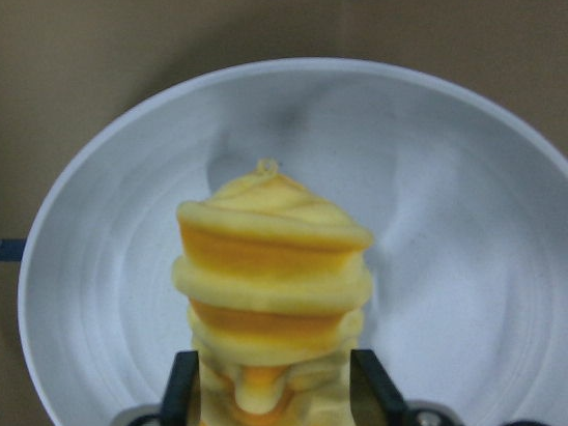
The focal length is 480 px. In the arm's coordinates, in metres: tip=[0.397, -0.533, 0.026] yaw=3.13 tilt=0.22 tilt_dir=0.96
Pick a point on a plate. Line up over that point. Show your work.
Plate: at (458, 189)
Where the gripper would land: (273, 377)
Offset right in the picture ≈ 0.059 m
Offset up in the picture ≈ 0.059 m
Picture right, in the arm's axes = (cos(yaw), sin(yaw)) = (cos(3.13), sin(3.13)) = (-1.000, 0.012)
Picture up, in the arm's axes = (-sin(yaw), cos(yaw)) = (-0.012, -1.000)
Move = offset right × picture right + offset up × picture up = 0.059 × (-1.000, 0.012) + 0.059 × (-0.012, -1.000) = (-0.060, -0.058) m
Target = tip + move = (0.397, -0.533) + (-0.060, -0.058) = (0.337, -0.591) m
Distance to move = √((-0.060)² + (-0.058)²) = 0.083 m
Lined up already (within 0.02 m)? 0.083 ≥ 0.02, so no
